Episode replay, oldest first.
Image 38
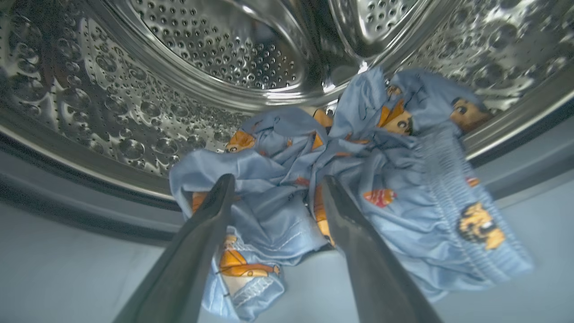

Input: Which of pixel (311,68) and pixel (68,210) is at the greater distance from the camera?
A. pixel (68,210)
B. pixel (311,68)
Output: B.
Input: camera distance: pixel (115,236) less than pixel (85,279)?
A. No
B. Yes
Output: A.
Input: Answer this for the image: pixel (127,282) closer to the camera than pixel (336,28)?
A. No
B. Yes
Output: B.
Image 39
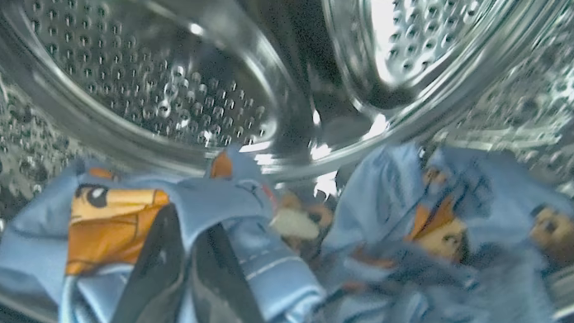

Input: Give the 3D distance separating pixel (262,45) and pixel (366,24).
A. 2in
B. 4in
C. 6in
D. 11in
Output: B.
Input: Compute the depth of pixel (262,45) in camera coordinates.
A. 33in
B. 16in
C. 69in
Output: B.
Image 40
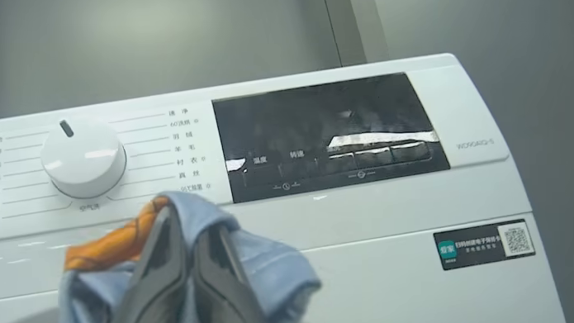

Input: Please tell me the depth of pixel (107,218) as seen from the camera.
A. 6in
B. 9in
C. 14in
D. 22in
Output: B.
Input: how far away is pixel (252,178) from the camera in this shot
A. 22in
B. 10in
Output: B.
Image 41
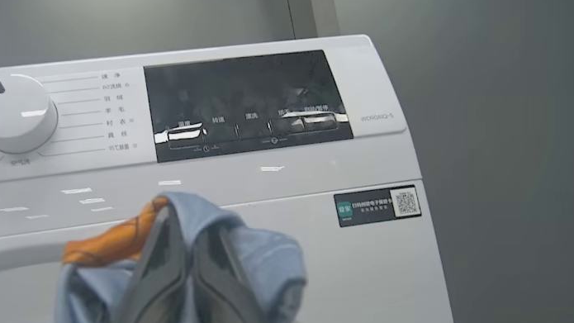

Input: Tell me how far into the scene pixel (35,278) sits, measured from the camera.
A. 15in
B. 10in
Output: B.
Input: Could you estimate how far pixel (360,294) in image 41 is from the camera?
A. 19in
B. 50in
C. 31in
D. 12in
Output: D.
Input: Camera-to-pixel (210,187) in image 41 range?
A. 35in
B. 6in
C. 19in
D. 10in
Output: D.
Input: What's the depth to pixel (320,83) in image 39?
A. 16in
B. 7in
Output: A.
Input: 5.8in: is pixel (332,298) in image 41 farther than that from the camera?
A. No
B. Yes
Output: B.
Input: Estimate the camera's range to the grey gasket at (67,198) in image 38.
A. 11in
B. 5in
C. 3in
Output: B.
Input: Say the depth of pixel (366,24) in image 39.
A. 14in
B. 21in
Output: A.
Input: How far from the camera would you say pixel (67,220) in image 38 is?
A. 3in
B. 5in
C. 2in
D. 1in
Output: B.
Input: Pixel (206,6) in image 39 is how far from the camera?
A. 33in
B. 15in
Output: B.
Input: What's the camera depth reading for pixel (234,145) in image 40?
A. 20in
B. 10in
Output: B.
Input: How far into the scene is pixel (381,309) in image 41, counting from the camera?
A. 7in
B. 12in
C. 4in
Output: B.
